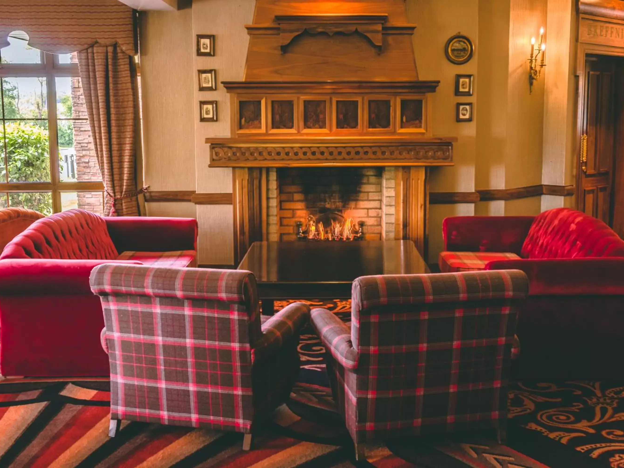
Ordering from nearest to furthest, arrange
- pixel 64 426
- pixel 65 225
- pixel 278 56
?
pixel 64 426
pixel 65 225
pixel 278 56

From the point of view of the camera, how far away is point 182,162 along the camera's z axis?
21.2 ft

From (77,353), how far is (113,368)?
0.94 meters

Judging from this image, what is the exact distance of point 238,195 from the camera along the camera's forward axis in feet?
19.7

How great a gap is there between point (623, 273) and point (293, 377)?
181 centimetres

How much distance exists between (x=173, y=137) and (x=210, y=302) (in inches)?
162

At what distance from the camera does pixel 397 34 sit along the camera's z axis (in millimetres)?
5902

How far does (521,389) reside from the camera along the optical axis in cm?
354

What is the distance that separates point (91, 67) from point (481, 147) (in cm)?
382

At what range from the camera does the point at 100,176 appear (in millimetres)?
6599

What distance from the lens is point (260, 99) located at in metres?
5.85

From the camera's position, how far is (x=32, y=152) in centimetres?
664

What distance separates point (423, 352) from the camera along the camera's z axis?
2.64m

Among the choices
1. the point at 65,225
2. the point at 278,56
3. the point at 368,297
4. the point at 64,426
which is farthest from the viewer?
the point at 278,56

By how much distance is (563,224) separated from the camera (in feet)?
14.6

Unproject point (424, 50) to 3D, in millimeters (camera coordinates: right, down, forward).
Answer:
(1059, -1728, 6212)

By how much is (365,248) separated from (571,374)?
1759 mm

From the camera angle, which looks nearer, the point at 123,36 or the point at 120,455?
the point at 120,455

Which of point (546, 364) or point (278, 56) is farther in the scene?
point (278, 56)

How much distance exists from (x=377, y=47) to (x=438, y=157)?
43.9 inches

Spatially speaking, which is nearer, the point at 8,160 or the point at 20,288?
the point at 20,288

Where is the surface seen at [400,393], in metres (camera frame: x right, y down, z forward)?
(0.36, 0.65, 2.68)

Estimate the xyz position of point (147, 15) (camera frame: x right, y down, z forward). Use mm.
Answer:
(-1560, -2080, 6287)
